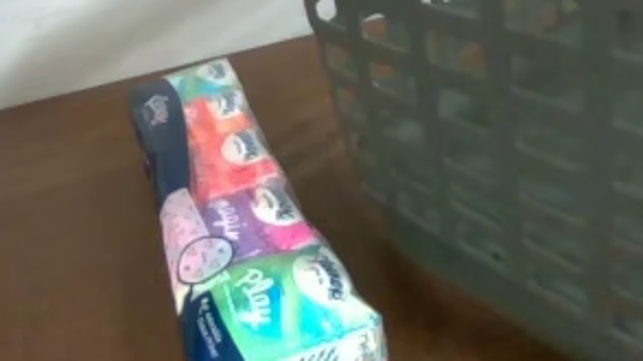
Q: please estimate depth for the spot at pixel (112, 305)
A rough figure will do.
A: Depth: 15 inches.
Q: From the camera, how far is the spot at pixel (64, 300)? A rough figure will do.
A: I'd say 15 inches.
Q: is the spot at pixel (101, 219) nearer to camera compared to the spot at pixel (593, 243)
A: Nope
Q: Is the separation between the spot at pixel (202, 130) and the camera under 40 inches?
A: Yep
